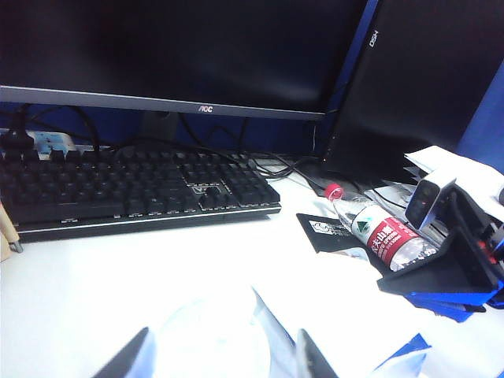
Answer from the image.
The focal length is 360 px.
What is the distance that the fingertips are from the black keyboard near <134, 190>?
about 15.3 inches
How far is the monitor near <173, 56> in front of your fingers, counting only the gripper's forward direction?
about 16.3 inches
What's the planar correction from the current tool axis to the monitor near <173, 56>?
left by 4.0 inches / up by 0.3 inches
